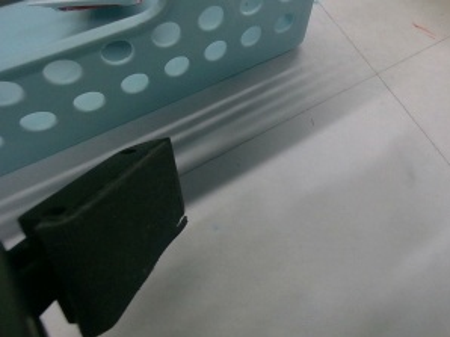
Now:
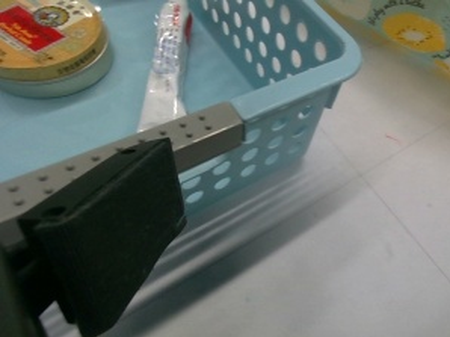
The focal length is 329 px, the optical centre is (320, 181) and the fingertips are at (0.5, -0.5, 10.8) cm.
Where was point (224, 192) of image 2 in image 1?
[185, 84]
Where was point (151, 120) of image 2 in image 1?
out of view
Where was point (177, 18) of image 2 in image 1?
out of view
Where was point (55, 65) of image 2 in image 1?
out of view
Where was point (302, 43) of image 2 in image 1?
out of view
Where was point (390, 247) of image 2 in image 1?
[411, 167]
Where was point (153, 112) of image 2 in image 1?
out of view
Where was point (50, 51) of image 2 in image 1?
out of view
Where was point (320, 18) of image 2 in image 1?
out of view
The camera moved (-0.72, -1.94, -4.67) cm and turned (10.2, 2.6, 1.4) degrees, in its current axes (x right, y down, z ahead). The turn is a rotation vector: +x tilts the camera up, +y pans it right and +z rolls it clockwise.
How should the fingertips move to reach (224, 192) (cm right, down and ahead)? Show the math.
In image 1: (185, 84)
Lens distortion: small
Without the rotation = (185, 84) rotated by (-10.2, -2.6, -1.4) degrees = (171, 147)
Parallax in x = 171 − 224 = -53 px
Pixels from centre = 171 − 320 = -149 px
Depth = (focal length × move right − pixels from centre × move ahead) ÷ parallax = (329 × (-0.72) − (-149) × (-4.67)) ÷ (-53) = (-236.88 − 695.83) ÷ (-53) = -932.71 ÷ (-53) = 17.6 cm
Right of the camera = (x − centre x) × depth ÷ focal length = (224 − 320) × 17.6 ÷ 329 = -5.1 cm
Down from the camera = (y − centre y) × depth ÷ focal length = (192 − 181) × 17.6 ÷ 329 = 0.6 cm
Offset = (right, down, depth) − fingertips = (-5.1, 0.6, 17.6) − (0.5, -0.5, 10.8) = (-5.6, 1.1, 6.8) cm
Would the fingertips close on that exact spot? no
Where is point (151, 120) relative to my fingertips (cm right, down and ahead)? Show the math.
In image 1: out of view, so can't triangulate
Depth by eye ≈ 17.8 cm
Right of the camera = (x − centre x) × depth ÷ focal length = (151 − 320) × 17.8 ÷ 329 = -9.1 cm
Down from the camera = (y − centre y) × depth ÷ focal length = (120 − 181) × 17.8 ÷ 329 = -3.3 cm
Offset = (right, down, depth) − fingertips = (-9.1, -3.3, 17.8) − (0.5, -0.5, 10.8) = (-9.6, -2.8, 7.0) cm
Would the fingertips close on that exact spot? no
